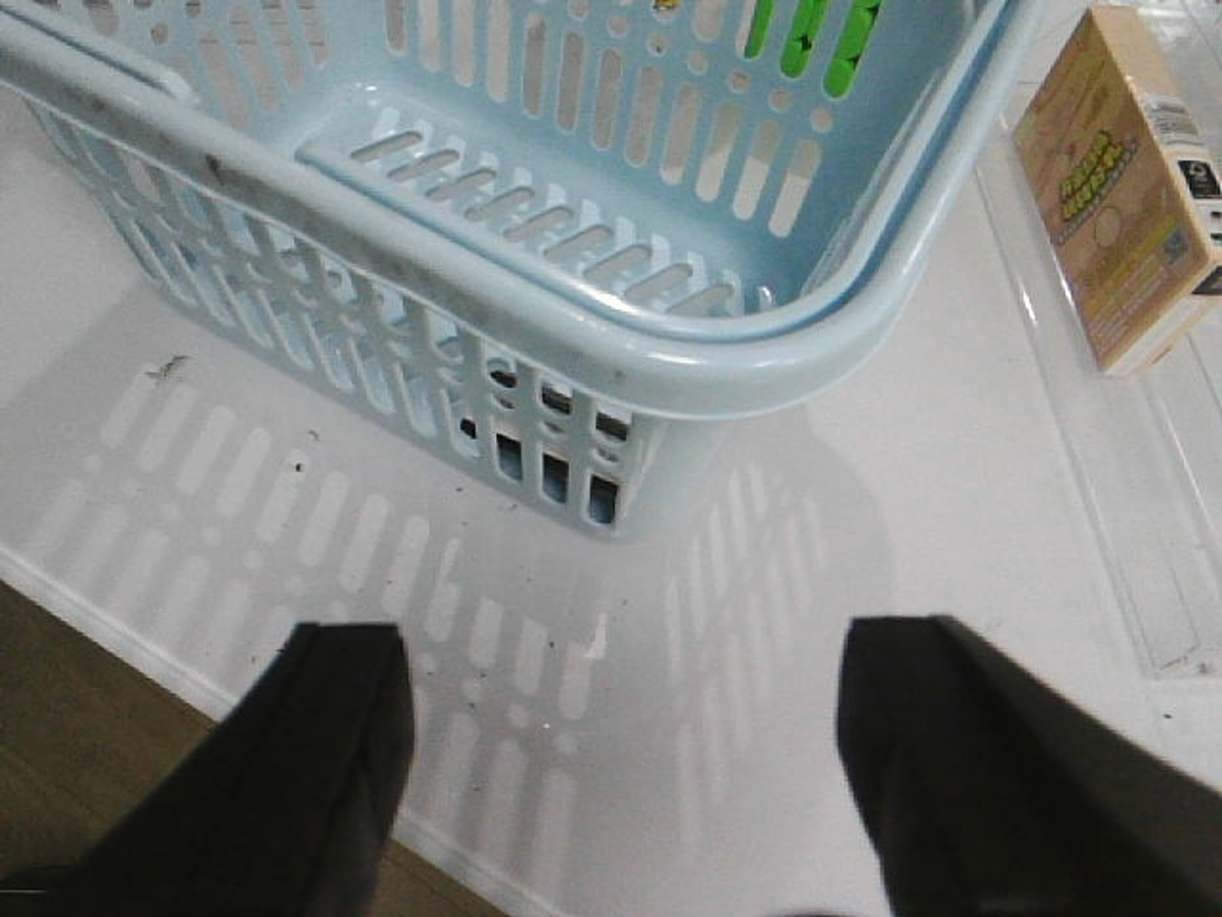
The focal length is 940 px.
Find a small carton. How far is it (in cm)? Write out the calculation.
Pixel: (1117, 163)
Edges: (1043, 215), (1209, 153)
Apparent size = sqrt((1209 - 1043)**2 + (215 - 153)**2) = 177 px
True size ~ 8.5 cm
Distance = focal length * true size / apparent size = 940 * 8.5 / 177 = 45.1 cm
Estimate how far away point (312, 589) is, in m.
0.359
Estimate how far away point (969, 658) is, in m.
0.099
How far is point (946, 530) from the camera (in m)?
0.397
